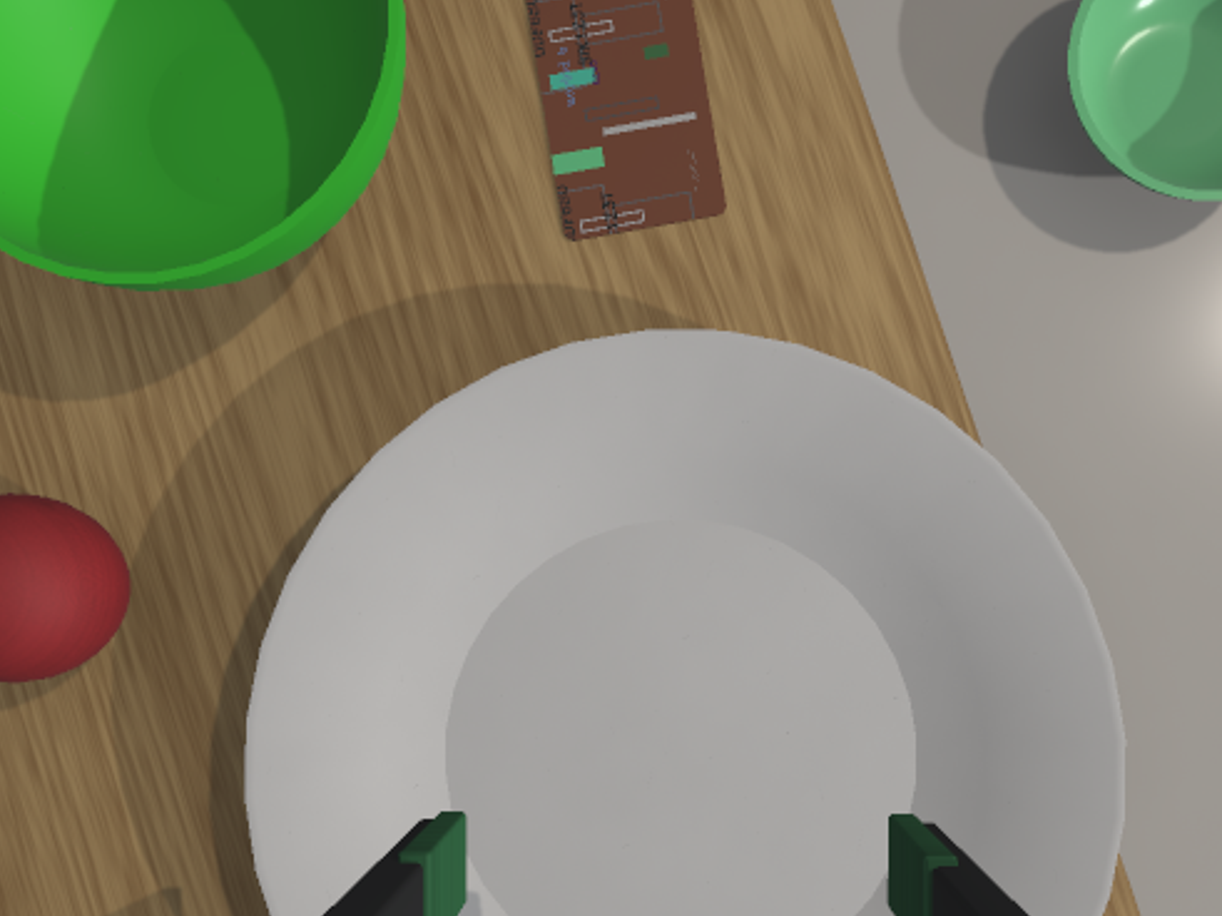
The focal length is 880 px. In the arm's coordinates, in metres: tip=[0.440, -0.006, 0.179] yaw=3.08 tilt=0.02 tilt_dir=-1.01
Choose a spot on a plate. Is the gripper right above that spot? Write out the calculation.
Plate: at (685, 693)
Spot straight below the gripper: (681, 741)
Error right in the image ≈ 0.002 m
Error up in the image ≈ 0.016 m
Image right, in the arm's axes = (cos(yaw), sin(yaw)) = (cos(3.08), sin(3.08)) = (-0.998, 0.062)
Image up, in the arm's axes = (-sin(yaw), cos(yaw)) = (-0.062, -0.998)
Move = error right × image right + error up × image up = 0.002 × (-0.998, 0.062) + 0.016 × (-0.062, -0.998) = (-0.003, -0.016) m
Target = tip + move = (0.440, -0.006) + (-0.003, -0.016) = (0.437, -0.022) m
Distance to move = √((-0.003)² + (-0.016)²) = 0.016 m
Lined up (within 0.02 m)? 0.016 < 0.02, so yes
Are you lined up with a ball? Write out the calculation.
Ball: at (13, 588)
Spot straight below the gripper: (681, 741)
Error right in the image ≈ -0.182 m
Error up in the image ≈ 0.050 m
Image right, in the arm's axes = (cos(yaw), sin(yaw)) = (cos(3.08), sin(3.08)) = (-0.998, 0.062)
Image up, in the arm's axes = (-sin(yaw), cos(yaw)) = (-0.062, -0.998)
Move = error right × image right + error up × image up = -0.182 × (-0.998, 0.062) + 0.050 × (-0.062, -0.998) = (0.179, -0.061) m
Target = tip + move = (0.440, -0.006) + (0.179, -0.061) = (0.619, -0.067) m
Distance to move = √(0.179² + (-0.061)²) = 0.189 m
Lined up (within 0.02 m)? 0.189 ≥ 0.02, so no
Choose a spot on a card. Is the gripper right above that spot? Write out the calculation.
Card: at (625, 103)
Spot straight below the gripper: (681, 741)
Error right in the image ≈ -0.018 m
Error up in the image ≈ 0.208 m
Image right, in the arm's axes = (cos(yaw), sin(yaw)) = (cos(3.08), sin(3.08)) = (-0.998, 0.062)
Image up, in the arm's axes = (-sin(yaw), cos(yaw)) = (-0.062, -0.998)
Move = error right × image right + error up × image up = -0.018 × (-0.998, 0.062) + 0.208 × (-0.062, -0.998) = (0.005, -0.209) m
Target = tip + move = (0.440, -0.006) + (0.005, -0.209) = (0.445, -0.215) m
Distance to move = √(0.005² + (-0.209)²) = 0.209 m
Lined up (within 0.02 m)? 0.209 ≥ 0.02, so no
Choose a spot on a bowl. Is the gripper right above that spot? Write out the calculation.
Bowl: at (1210, 78)
Spot straight below the gripper: (681, 741)
Error right in the image ≈ 0.169 m
Error up in the image ≈ 0.212 m
Image right, in the arm's axes = (cos(yaw), sin(yaw)) = (cos(3.08), sin(3.08)) = (-0.998, 0.062)
Image up, in the arm's axes = (-sin(yaw), cos(yaw)) = (-0.062, -0.998)
Move = error right × image right + error up × image up = 0.169 × (-0.998, 0.062) + 0.212 × (-0.062, -0.998) = (-0.182, -0.201) m
Target = tip + move = (0.440, -0.006) + (-0.182, -0.201) = (0.258, -0.207) m
Distance to move = √((-0.182)² + (-0.201)²) = 0.271 m
Lined up (within 0.02 m)? 0.271 ≥ 0.02, so no
